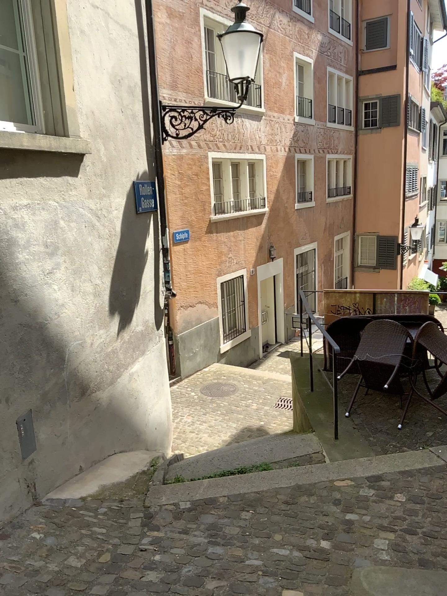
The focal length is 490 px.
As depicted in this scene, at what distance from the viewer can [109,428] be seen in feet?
14.5

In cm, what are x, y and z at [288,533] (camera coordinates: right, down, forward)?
(39, 143, 299)

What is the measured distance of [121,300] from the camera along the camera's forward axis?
4594mm

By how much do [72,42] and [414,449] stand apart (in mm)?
4161

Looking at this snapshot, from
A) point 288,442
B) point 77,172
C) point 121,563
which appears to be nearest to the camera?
point 121,563

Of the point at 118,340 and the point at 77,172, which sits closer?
the point at 77,172

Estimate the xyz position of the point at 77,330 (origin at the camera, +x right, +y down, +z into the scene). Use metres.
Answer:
(-1.15, 0.27, 3.85)

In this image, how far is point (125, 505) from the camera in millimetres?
3400

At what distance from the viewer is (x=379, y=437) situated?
4.39 meters

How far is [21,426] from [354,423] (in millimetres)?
3063

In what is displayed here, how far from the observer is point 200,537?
297 centimetres

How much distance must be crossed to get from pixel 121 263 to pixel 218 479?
6.83ft

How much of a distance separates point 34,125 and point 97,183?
0.70 m

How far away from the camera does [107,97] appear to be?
13.8ft

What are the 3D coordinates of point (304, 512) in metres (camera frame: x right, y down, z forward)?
(0.53, 1.41, 3.23)

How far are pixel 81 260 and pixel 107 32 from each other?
1988mm

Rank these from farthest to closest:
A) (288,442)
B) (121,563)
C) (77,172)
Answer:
1. (288,442)
2. (77,172)
3. (121,563)

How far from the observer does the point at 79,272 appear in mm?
3850

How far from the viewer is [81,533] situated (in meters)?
3.02

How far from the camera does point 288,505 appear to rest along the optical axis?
10.9 ft

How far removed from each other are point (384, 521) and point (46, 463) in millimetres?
2287
